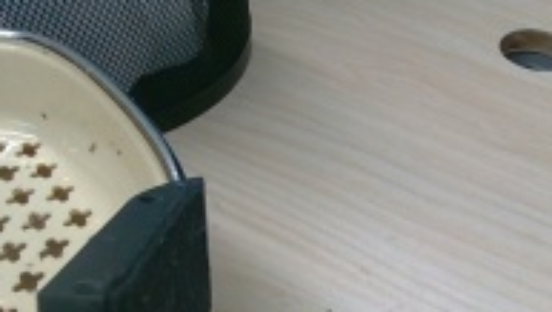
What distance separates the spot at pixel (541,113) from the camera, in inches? Approx. 13.9 inches.
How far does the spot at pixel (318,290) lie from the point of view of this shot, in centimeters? Approx. 27.7 centimeters.
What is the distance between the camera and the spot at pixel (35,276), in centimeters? Approx. 16.7 centimeters.
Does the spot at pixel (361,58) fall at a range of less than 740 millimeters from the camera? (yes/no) Yes.
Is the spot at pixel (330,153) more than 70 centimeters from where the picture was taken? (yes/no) No.
